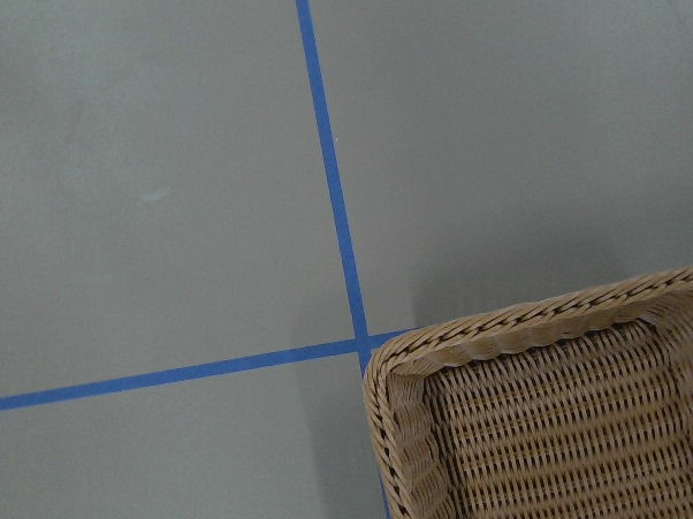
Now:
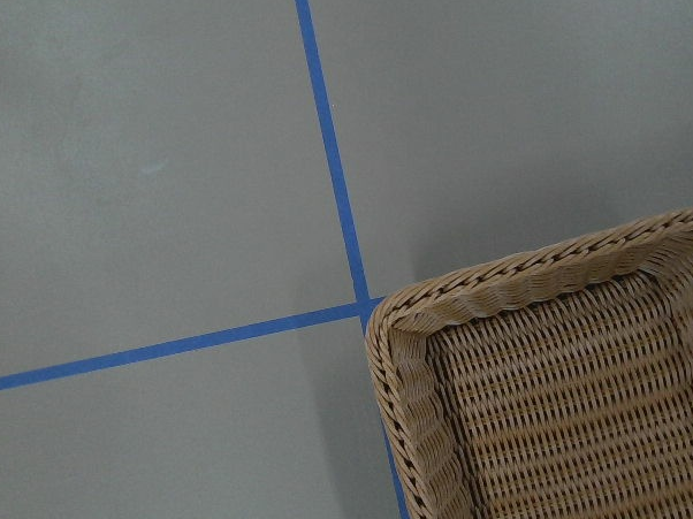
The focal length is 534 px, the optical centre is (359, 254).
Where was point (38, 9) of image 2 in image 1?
[42, 29]
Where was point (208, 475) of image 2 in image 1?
[203, 507]
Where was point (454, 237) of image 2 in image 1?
[454, 276]
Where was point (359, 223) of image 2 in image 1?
[360, 259]
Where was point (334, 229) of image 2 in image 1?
[335, 264]
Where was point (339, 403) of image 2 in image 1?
[334, 439]
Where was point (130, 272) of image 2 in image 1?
[129, 300]
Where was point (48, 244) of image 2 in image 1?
[48, 269]
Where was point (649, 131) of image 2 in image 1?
[654, 176]
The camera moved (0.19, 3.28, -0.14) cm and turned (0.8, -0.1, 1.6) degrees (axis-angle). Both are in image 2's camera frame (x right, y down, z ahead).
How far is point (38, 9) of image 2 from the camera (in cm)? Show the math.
Match in image 1: (42, 29)
Lens distortion: small
With the camera's turn undone = (42, 29) rotated by (-0.8, 0.1, -1.6) degrees = (39, 47)
Shift in y = 47 − 9 = 38 px
Pixels from centre = 47 − 254 = -207 px
Depth = (focal length × move down − pixels from centre × move ahead) ÷ shift = (534 × 3.28 − (-207) × (-0.14)) ÷ 38 = (1751.52 − 28.98) ÷ 38 = 1722.54 ÷ 38 = 45.3 cm
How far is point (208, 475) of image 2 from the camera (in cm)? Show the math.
Match in image 1: (203, 507)
Lens distortion: small
With the camera's turn undone = (203, 507) rotated by (-0.8, 0.1, -1.6) degrees = (210, 520)
Shift in y = 520 − 475 = 45 px
Pixels from centre = 520 − 254 = 266 px
Depth = (focal length × move down − pixels from centre × move ahead) ÷ shift = (534 × 3.28 − 266 × (-0.14)) ÷ 45 = (1751.52 − (-37.24)) ÷ 45 = 1788.76 ÷ 45 = 39.8 cm
